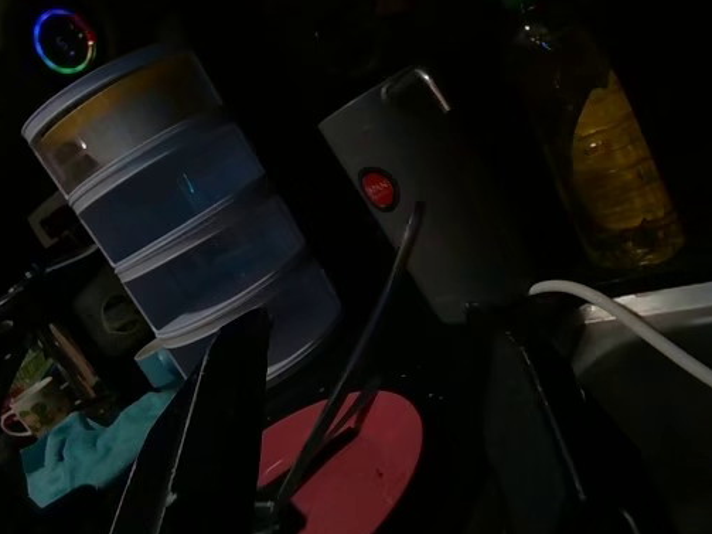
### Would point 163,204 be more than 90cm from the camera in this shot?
No.

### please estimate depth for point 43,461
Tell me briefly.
In camera coordinates, point 43,461 has a depth of 78.2cm.

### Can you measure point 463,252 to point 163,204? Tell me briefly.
distance from point 463,252 to point 163,204 is roughly 33.3cm

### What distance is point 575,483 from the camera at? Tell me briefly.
Point 575,483 sits 7.1cm from the camera.

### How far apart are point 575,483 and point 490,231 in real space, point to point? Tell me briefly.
A string stretched from point 575,483 to point 490,231 would measure 45.4cm.

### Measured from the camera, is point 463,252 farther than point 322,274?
No.

